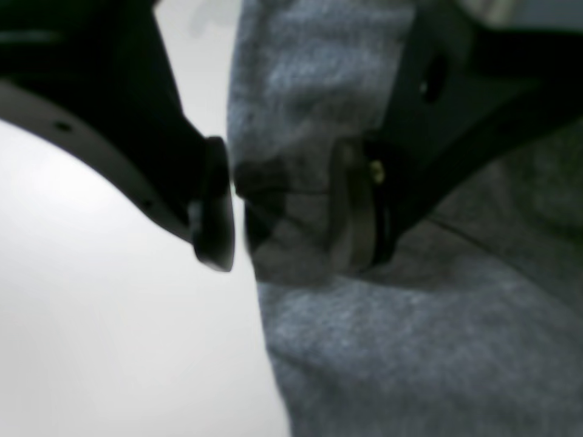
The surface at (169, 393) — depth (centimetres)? 12.3 cm
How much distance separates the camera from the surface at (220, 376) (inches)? 4.9 in
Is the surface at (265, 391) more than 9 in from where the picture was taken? no
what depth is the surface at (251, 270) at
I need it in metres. 0.126 m
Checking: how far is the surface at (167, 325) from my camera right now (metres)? 0.125 m
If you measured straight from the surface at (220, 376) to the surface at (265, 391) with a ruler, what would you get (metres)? 0.018 m
